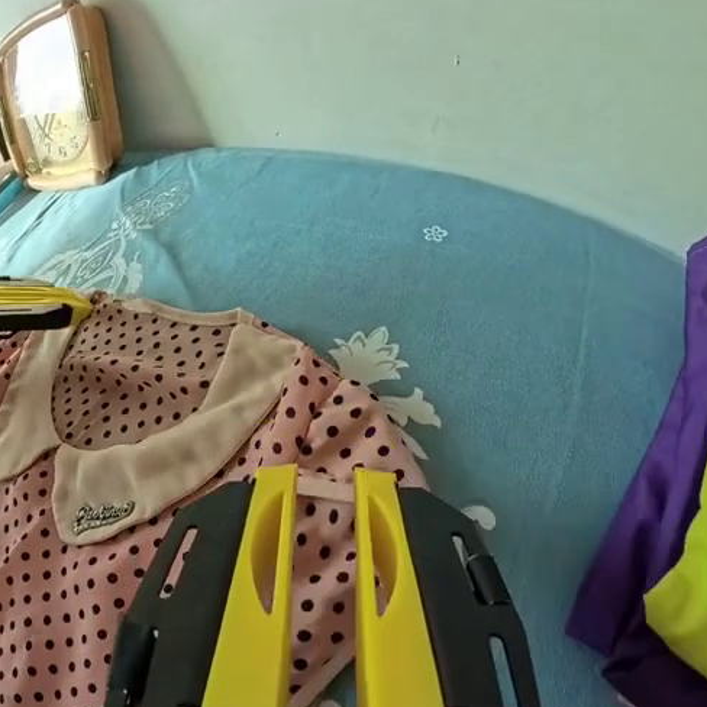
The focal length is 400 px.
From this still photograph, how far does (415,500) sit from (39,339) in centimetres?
42.7

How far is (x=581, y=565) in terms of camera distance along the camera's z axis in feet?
0.624

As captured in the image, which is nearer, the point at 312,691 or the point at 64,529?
the point at 312,691

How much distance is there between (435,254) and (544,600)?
29.0 centimetres

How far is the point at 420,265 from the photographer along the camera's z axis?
0.358 meters

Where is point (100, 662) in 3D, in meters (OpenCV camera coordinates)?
(-0.154, 0.173, 0.160)

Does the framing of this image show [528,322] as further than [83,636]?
Yes

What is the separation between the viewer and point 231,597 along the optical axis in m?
0.066

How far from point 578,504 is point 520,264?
21.7cm

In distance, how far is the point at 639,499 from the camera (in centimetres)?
17.9

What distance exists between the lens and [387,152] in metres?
0.523

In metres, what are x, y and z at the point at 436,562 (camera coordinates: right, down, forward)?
(0.019, 0.044, 0.079)

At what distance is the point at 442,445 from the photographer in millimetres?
248

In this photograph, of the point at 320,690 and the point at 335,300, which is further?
the point at 335,300

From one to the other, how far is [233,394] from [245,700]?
0.234 metres

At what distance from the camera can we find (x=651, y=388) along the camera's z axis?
0.262 metres

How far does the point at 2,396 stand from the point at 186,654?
1.363 ft

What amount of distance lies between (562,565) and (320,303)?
26.1 centimetres

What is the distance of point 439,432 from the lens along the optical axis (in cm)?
25.4

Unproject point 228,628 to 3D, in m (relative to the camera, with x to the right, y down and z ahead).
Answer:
(-0.023, 0.049, 0.059)

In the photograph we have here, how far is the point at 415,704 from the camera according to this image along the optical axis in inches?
1.88

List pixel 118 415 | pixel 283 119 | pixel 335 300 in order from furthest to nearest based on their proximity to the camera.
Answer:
pixel 283 119 > pixel 335 300 > pixel 118 415

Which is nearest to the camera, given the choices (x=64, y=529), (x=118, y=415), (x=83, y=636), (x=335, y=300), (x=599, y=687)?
(x=599, y=687)
